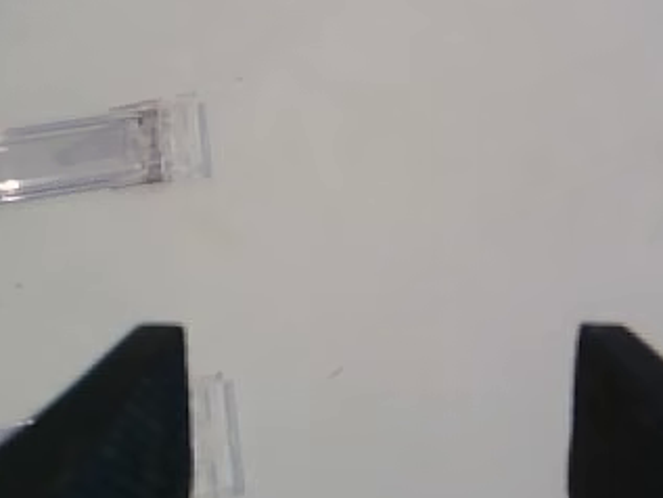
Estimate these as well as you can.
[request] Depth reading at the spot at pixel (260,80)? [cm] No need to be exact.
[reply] 42
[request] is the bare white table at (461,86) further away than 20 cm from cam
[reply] Yes.
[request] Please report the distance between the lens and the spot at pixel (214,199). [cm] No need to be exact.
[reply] 39
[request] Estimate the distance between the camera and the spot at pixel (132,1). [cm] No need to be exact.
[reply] 45
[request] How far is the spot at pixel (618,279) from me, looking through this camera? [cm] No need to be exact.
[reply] 36
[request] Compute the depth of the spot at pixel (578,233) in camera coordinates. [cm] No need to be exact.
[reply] 37
